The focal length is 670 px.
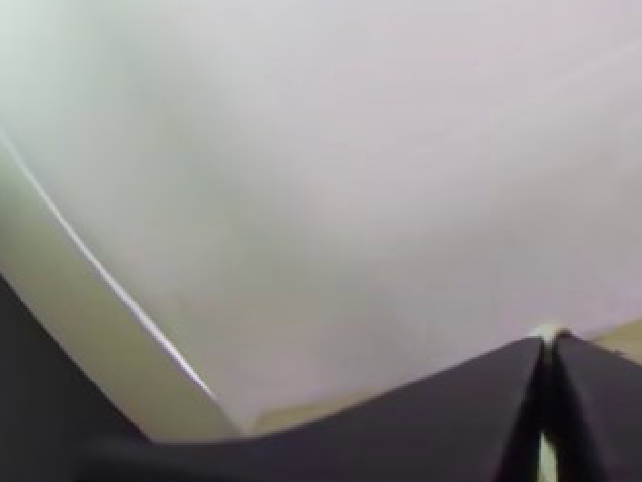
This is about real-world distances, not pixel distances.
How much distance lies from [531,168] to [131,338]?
1.06m

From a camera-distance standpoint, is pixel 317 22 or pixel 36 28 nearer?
pixel 317 22

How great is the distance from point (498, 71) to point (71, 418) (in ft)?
5.15

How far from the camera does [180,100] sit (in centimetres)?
92.0

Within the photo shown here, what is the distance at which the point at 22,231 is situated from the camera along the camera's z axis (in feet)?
4.81

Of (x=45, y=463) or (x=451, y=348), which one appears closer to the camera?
(x=451, y=348)

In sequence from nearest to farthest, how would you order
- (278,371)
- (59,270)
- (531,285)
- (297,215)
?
(531,285) → (297,215) → (278,371) → (59,270)

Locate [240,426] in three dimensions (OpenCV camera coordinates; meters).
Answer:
(-0.196, 0.404, 1.455)

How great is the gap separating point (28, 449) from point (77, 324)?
39.7 centimetres

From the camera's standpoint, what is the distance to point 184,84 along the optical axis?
0.90 meters

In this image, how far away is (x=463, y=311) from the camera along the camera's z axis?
2.888 ft

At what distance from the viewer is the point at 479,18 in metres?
0.62

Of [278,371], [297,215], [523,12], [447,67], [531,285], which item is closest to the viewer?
[523,12]

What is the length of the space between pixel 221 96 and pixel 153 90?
0.441 ft

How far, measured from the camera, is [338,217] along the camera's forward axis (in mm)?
891

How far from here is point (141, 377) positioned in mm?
1580

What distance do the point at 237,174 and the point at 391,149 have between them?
0.26 metres

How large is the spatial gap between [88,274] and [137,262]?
0.724 ft

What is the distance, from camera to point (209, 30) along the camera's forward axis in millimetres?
817

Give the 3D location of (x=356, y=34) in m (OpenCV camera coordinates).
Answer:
(0.032, -0.223, 0.711)

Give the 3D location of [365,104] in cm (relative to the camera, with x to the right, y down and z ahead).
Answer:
(4.9, -15.5, 75.9)

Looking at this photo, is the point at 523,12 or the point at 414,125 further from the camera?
the point at 414,125

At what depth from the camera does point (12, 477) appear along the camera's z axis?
5.190 ft
